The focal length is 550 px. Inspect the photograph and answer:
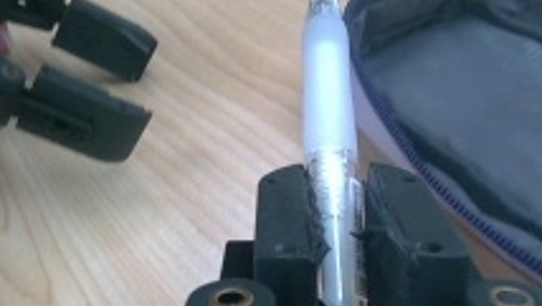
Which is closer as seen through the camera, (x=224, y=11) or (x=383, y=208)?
(x=383, y=208)

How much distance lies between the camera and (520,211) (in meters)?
0.18

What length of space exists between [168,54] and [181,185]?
3.32 inches

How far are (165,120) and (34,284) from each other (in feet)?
0.28

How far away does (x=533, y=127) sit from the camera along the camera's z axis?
206 mm

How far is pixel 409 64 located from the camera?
229mm

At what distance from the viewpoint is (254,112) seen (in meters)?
0.24

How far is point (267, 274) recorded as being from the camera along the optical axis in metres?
0.07

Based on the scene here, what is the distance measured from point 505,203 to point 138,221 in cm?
12.9

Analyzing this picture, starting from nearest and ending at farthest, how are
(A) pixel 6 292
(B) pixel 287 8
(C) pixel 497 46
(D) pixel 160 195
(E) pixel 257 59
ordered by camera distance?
(A) pixel 6 292
(D) pixel 160 195
(C) pixel 497 46
(E) pixel 257 59
(B) pixel 287 8

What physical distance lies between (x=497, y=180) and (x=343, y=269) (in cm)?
12.0

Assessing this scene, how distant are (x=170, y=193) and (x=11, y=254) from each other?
2.36 inches

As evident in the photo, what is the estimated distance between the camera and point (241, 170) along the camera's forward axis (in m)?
0.22

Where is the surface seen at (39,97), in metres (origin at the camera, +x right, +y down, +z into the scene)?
(-0.076, -0.018, 0.183)

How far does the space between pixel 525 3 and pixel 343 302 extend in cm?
22.0

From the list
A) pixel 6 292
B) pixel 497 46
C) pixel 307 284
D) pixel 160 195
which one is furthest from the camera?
pixel 497 46

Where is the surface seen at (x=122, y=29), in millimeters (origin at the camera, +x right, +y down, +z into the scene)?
(-64, -53, 243)

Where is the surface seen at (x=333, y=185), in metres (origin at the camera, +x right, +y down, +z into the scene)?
(0.011, 0.006, 0.093)

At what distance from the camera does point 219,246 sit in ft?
0.63

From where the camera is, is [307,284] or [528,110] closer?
[307,284]

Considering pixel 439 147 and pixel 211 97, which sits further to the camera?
pixel 211 97

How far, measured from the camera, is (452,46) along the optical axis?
0.783ft

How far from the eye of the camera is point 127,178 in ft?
0.72
